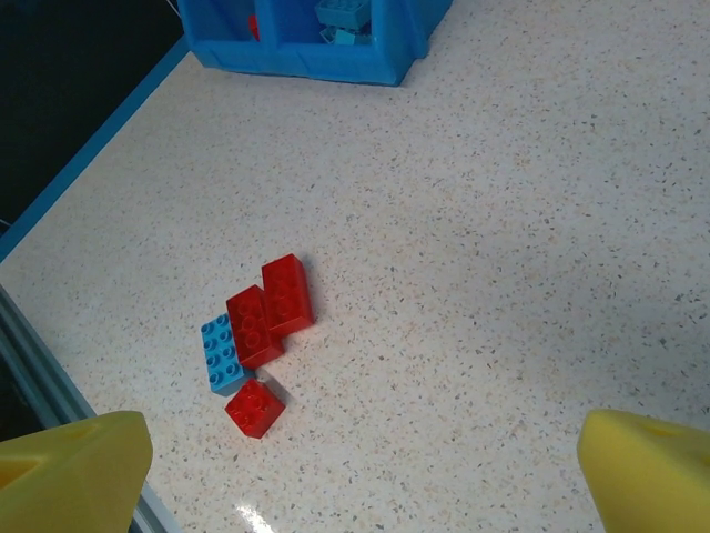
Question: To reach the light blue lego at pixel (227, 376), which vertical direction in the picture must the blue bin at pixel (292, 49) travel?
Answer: Down

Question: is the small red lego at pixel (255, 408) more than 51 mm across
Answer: No

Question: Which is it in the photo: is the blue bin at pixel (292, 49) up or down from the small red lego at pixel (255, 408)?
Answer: Up

